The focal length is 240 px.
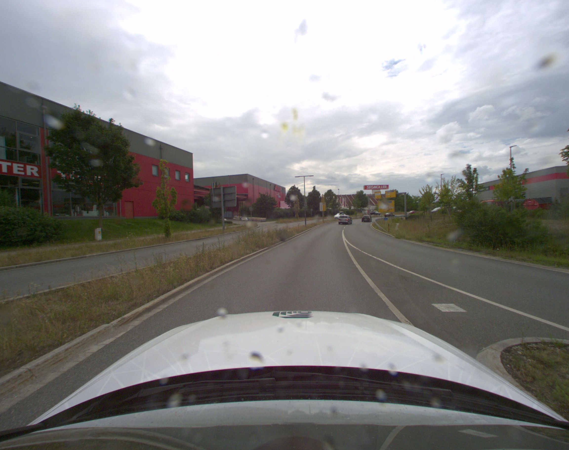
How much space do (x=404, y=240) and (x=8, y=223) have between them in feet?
82.1

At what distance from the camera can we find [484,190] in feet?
90.3

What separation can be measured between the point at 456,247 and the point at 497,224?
96.8 inches

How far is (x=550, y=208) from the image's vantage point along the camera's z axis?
69.1 ft

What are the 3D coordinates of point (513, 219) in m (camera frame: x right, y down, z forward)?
(13.10, -0.33, 13.41)

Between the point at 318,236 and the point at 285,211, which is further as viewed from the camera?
the point at 285,211

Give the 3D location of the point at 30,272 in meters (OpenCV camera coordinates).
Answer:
(-8.27, 1.52, 8.00)

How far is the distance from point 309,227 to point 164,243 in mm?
19074

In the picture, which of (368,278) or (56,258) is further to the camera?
(56,258)

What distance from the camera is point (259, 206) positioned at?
54.5 metres

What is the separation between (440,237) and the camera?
65.4 ft

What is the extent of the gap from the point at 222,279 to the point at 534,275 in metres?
8.96

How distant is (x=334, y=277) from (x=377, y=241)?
41.3ft

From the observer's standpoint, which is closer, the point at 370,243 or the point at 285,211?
the point at 370,243

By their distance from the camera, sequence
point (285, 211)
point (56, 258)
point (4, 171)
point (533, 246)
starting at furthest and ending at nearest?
point (285, 211), point (4, 171), point (533, 246), point (56, 258)

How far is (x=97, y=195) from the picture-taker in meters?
20.5

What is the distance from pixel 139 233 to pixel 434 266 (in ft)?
77.2

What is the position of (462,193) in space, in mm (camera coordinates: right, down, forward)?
(18827, -3335, 24851)

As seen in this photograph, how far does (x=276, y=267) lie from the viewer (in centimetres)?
803

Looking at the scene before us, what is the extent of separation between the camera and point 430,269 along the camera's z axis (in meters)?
7.70

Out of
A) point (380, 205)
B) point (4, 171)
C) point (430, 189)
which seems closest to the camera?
point (4, 171)

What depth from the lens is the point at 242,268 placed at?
310 inches

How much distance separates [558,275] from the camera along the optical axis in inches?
273
